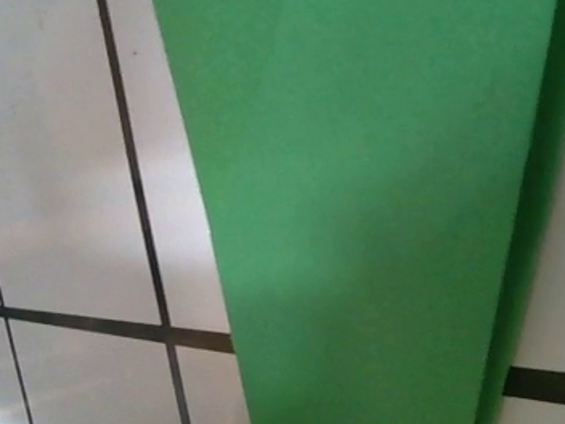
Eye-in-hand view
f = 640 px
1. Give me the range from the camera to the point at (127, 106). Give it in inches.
5.1 inches.
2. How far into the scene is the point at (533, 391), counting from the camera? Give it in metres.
0.073 metres.
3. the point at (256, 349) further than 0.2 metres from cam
No.
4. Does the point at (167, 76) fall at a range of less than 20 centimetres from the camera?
Yes.
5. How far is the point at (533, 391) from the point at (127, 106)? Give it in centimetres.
9.2 centimetres.
